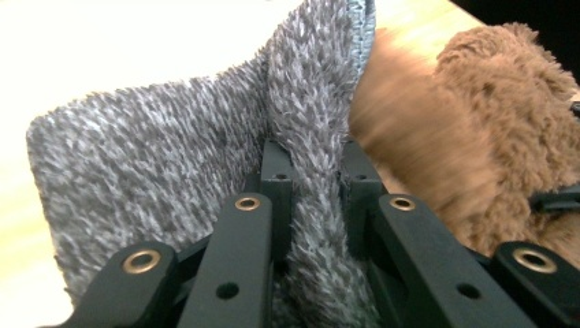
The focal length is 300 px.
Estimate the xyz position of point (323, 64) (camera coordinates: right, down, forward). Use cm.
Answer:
(1.1, -3.3, 9.9)

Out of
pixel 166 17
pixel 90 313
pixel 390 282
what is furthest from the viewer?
pixel 166 17

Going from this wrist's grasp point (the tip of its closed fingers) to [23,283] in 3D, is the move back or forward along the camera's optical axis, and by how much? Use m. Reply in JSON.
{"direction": "forward", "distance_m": 0.073}

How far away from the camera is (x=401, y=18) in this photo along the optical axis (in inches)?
15.66

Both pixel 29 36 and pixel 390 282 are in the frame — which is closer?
pixel 390 282

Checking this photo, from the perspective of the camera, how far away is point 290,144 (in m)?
0.10

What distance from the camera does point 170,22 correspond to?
1.063ft

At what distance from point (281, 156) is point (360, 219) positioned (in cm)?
3.1

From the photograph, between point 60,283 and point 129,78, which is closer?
point 60,283

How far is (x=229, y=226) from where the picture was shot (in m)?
0.07

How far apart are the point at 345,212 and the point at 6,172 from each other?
0.843 ft

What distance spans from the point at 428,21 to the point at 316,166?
1.357 feet

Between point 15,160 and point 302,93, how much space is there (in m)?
0.24

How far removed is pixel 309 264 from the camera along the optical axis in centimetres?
7.9

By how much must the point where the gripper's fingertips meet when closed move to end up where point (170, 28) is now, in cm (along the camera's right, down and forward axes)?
(-13.4, -14.3, 21.1)

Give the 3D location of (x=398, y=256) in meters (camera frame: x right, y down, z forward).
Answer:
(0.023, 0.019, 0.062)

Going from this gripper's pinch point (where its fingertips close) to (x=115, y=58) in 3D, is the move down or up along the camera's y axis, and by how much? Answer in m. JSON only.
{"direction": "up", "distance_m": 0.098}

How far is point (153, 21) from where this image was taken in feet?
1.05

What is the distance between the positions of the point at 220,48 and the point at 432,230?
302 millimetres

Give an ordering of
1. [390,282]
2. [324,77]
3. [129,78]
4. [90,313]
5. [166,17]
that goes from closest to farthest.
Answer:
1. [90,313]
2. [390,282]
3. [324,77]
4. [129,78]
5. [166,17]

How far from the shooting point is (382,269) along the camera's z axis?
0.07 metres

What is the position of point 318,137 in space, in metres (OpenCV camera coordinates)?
(0.009, -0.008, 0.093)

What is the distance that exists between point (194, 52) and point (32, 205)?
7.60 inches

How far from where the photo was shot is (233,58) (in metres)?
0.31

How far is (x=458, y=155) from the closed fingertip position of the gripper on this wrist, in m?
0.07

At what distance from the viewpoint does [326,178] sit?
0.286 ft

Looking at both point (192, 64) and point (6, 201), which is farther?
point (192, 64)
